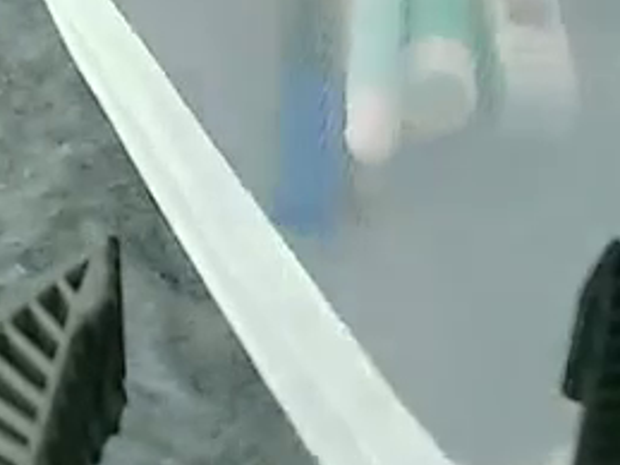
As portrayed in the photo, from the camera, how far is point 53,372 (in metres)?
0.108

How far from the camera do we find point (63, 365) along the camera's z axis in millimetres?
110

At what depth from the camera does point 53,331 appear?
0.115m

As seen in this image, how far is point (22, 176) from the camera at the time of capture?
11.73 inches

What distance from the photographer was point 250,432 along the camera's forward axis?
0.294m

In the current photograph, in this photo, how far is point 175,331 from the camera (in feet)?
0.970

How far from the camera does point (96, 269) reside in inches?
4.99

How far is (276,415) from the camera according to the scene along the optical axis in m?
0.295

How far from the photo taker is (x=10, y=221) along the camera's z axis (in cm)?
29.6
